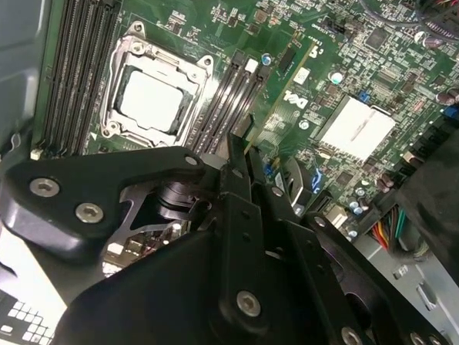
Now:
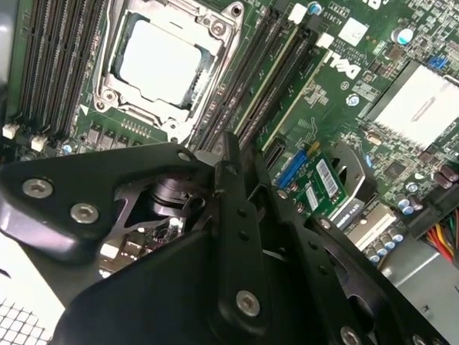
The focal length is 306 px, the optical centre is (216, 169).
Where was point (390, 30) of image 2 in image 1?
[327, 72]
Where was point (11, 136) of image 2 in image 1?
[36, 158]
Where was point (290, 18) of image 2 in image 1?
[246, 68]
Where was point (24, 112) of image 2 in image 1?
[46, 139]
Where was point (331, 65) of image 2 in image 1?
[284, 99]
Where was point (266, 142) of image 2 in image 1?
hidden
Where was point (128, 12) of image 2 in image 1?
[126, 65]
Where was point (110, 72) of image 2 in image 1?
[113, 107]
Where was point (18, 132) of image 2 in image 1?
[42, 155]
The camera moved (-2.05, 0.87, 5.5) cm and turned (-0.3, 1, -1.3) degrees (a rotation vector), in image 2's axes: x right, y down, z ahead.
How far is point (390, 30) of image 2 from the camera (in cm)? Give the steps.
Match in image 1: (327, 72)
Lens distortion: small
Corrected for the turn = (327, 72) rotated by (0.3, -1, 1.3) degrees = (323, 73)
Shift in x = 323 - 390 = -67 px
Pixels from centre = 323 - 216 = 107 px
Depth = (focal length × move right - pixels from centre × move ahead) / shift = (306 × (-2.05) - 107 × 5.5) / (-67) = (-627.3 - 588.5) / (-67) = -1215.8 / (-67) = 18.1 cm
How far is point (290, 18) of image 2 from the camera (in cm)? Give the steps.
Match in image 1: (246, 68)
Lens distortion: small
Corrected for the turn = (246, 68) rotated by (0.3, -1, 1.3) degrees = (243, 67)
Shift in y = 67 - 18 = 49 px
Pixels from centre = 67 - 169 = -102 px
Depth = (focal length × move down - pixels from centre × move ahead) / shift = (306 × 0.87 - (-102) × 5.5) / 49 = (266.22 - (-561)) / 49 = 827.22 / 49 = 16.9 cm
